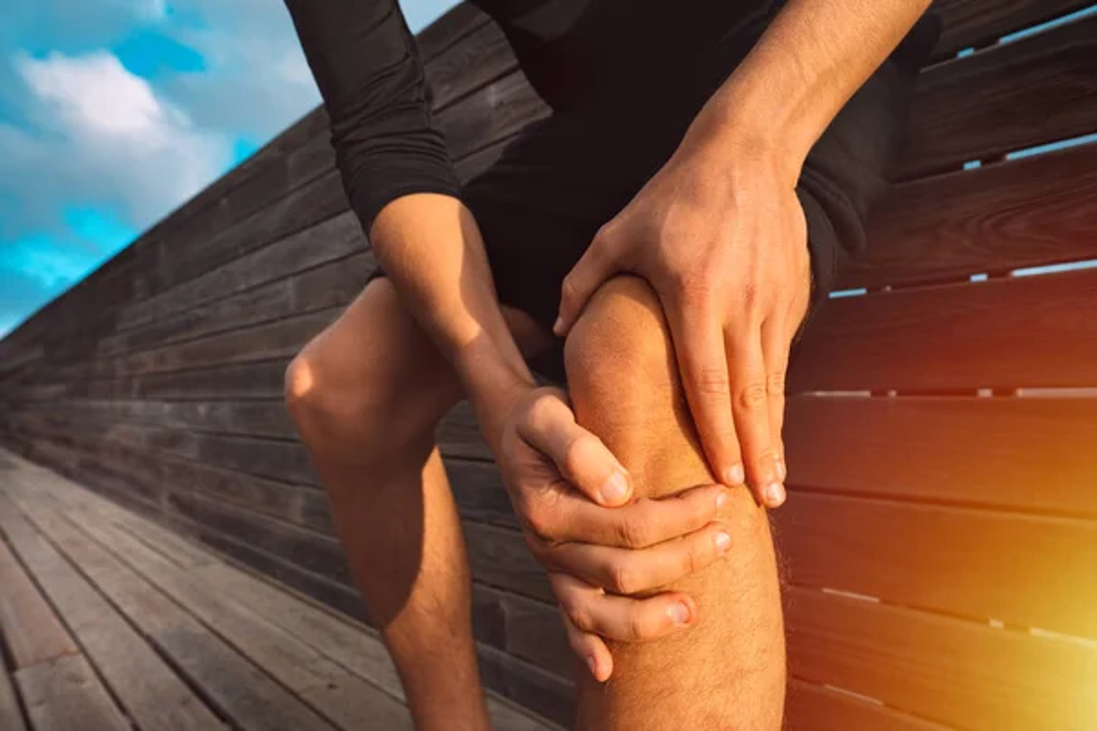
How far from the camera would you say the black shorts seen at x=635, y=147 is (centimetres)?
54 centimetres

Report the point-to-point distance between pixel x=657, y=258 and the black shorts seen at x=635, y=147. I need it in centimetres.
21 centimetres

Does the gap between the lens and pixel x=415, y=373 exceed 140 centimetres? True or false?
false

